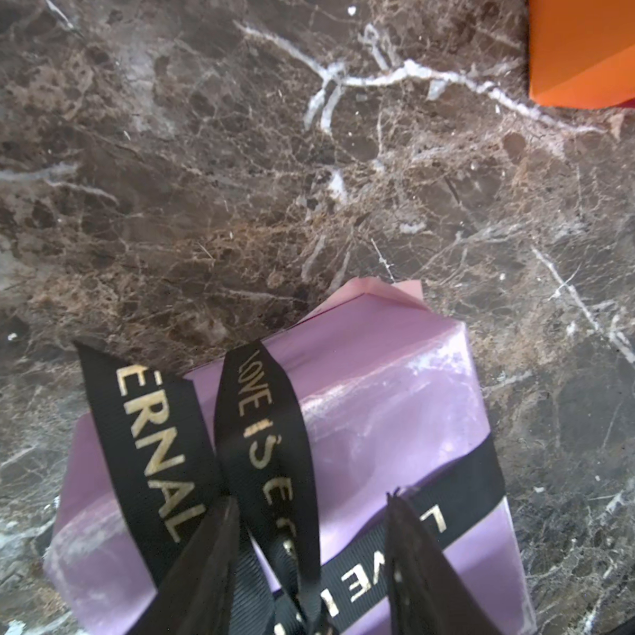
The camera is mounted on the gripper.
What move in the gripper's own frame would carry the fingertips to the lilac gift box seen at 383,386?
0.9 in right, then 0.9 in up, then 0.9 in forward.
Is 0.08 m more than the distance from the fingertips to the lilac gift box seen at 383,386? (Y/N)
Y.
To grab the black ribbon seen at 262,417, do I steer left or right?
Left.
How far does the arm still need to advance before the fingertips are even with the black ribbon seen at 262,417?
~0.5 in.
